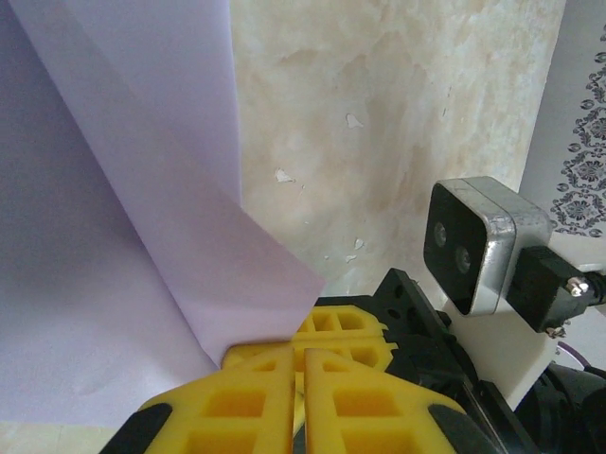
1. Is the paper near (114, 236) less than 9 in away from where the picture was taken?
Yes
2. how far away is pixel (277, 143) from the camera in this shot
(in inches) Leave out the unit.
5.9
3. Can you tell me which is farther away, pixel (292, 95) or pixel (67, 310)?
pixel (292, 95)
4. I want to know how far pixel (453, 96) is from the camera. (in inches) Leave out the unit.
10.5
5. how far away is pixel (277, 143) from the paper near (114, 236)
(in inches) Leave out the unit.
2.8
6. distance from camera to pixel (86, 104) in inches? Leave out the unit.
3.7
